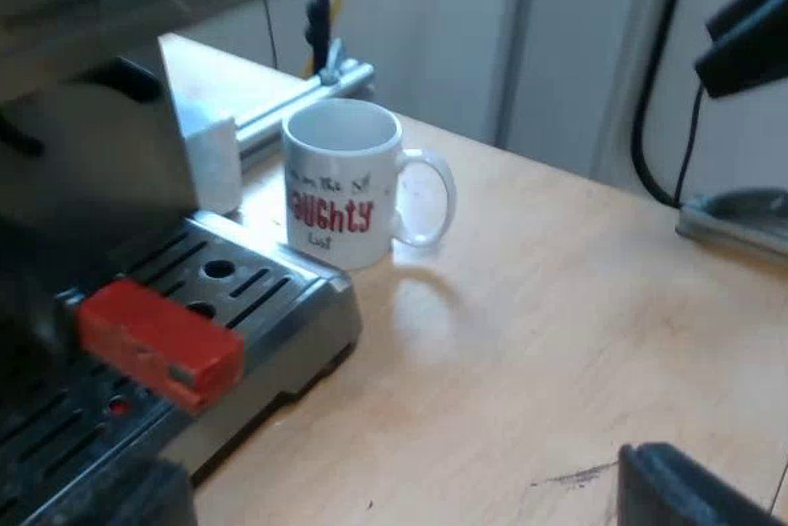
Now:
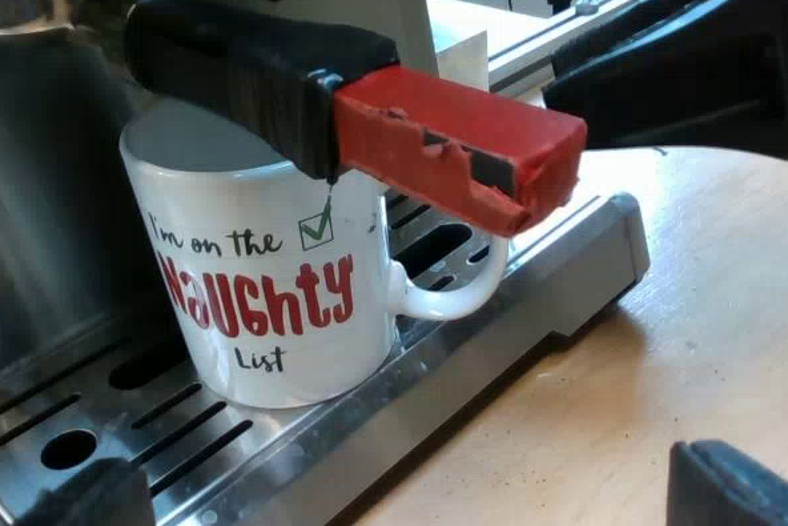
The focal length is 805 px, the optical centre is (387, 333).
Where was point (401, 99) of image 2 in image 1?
[125, 315]
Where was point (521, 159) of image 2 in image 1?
[199, 369]
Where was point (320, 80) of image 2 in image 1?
[68, 301]
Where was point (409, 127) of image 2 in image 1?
[129, 341]
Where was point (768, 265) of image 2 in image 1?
[453, 323]
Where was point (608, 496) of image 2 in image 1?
[321, 523]
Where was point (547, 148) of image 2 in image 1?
[215, 361]
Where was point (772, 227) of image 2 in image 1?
[459, 289]
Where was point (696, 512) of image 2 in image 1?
on the gripper
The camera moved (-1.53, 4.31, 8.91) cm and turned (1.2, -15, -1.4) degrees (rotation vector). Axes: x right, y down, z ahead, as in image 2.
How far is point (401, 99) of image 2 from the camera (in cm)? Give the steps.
Match in image 1: (125, 315)
Lens distortion: small
Corrected for the turn = (125, 315) rotated by (-1.2, 15, 1.4) degrees = (345, 329)
Disparity in y = 329 - 99 = 230 px
Pixels from centre = 329 - 333 = -4 px
Depth = (focal length * move down - pixels from centre * move ahead) / disparity = (805 * 4.31 - (-4) * 8.91) / 230 = (3469.55 - (-35.64)) / 230 = 3505.19 / 230 = 15.2 cm
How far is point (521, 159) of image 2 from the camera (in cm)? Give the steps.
Match in image 1: (199, 369)
Lens distortion: small
Corrected for the turn = (199, 369) rotated by (-1.2, 15, 1.4) degrees = (412, 383)
Disparity in y = 383 - 159 = 224 px
Pixels from centre = 383 - 333 = 50 px
Depth = (focal length * move down - pixels from centre * move ahead) / disparity = (805 * 4.31 - 50 * 8.91) / 224 = (3469.55 - 445.5) / 224 = 3024.05 / 224 = 13.5 cm
